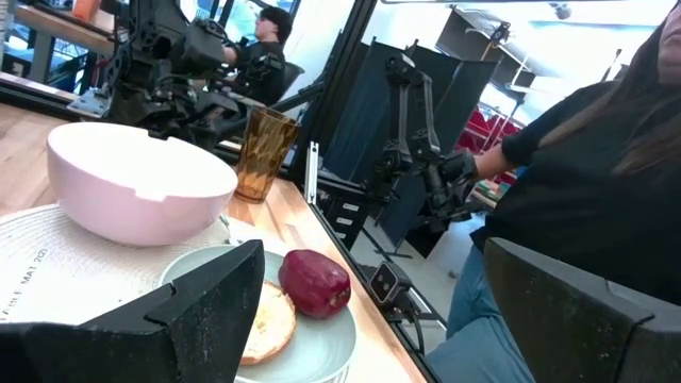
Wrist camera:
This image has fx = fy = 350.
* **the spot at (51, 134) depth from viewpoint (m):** 0.316
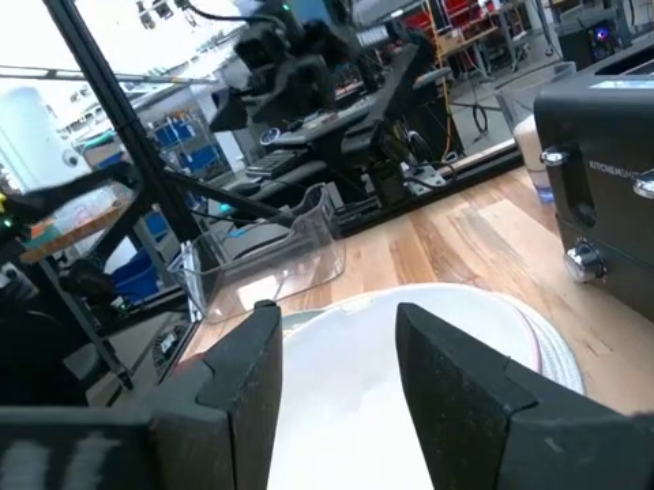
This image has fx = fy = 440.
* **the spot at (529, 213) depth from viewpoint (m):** 0.589
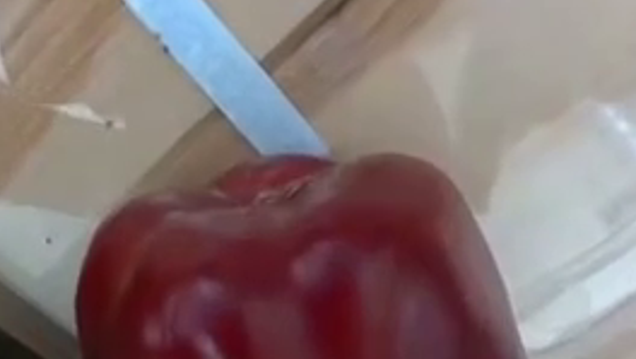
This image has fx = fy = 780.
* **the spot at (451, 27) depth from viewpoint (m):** 0.125
